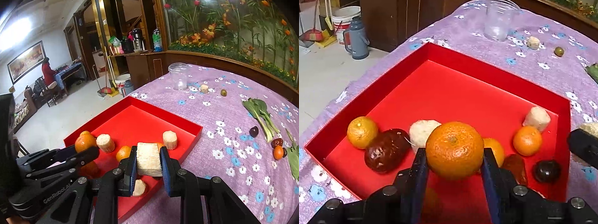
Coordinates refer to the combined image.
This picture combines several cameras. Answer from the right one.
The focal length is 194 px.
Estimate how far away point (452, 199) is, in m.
0.164
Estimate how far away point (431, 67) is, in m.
0.298
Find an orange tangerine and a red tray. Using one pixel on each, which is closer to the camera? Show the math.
Orange tangerine: pixel (453, 150), depth ≈ 10.3 cm
Red tray: pixel (455, 67), depth ≈ 29.9 cm
Comparison: 10.3 < 29.9
Closer to the camera: orange tangerine
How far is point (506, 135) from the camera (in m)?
0.227
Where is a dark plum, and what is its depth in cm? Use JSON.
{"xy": [546, 171], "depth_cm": 17.5}
